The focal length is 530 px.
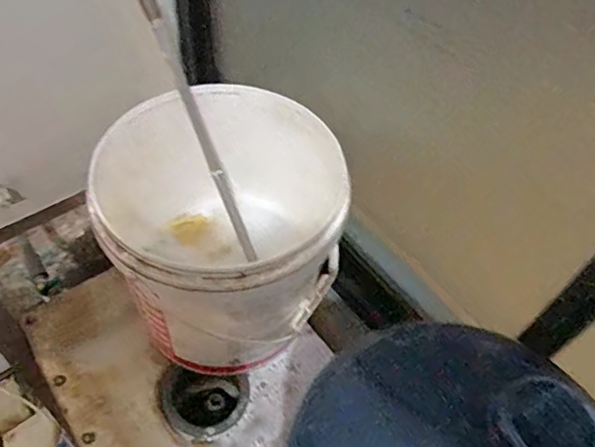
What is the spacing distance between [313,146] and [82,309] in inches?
18.59

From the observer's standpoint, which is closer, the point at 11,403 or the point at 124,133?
the point at 124,133

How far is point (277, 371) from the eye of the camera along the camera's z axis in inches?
31.03

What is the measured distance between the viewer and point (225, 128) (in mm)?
767

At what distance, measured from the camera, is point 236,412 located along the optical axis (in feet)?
2.452

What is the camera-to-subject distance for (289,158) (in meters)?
0.780

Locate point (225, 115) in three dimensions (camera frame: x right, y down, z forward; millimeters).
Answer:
(-104, -156, 750)

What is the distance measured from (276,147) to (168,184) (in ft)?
0.561

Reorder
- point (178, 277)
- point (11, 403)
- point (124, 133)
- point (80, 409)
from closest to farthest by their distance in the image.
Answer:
point (178, 277)
point (124, 133)
point (80, 409)
point (11, 403)

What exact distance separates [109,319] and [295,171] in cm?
40.9

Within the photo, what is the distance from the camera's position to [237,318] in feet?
2.089

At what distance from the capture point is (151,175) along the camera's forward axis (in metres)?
0.742

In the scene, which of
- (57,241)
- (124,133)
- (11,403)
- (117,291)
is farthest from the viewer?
(11,403)

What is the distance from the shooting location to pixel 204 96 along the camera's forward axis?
0.726 metres

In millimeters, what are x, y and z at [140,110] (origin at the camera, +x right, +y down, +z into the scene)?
(-203, -146, 668)

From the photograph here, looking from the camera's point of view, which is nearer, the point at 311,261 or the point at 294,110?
the point at 311,261

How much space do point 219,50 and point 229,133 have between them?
326mm

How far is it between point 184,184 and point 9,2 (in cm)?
36.3

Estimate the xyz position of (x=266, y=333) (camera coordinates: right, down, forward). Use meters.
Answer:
(-0.040, 0.141, 0.686)

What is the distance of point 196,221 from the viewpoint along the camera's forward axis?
0.836 metres

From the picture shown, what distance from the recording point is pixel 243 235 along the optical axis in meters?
0.780

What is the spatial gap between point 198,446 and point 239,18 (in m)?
0.734

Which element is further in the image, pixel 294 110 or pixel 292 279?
pixel 294 110
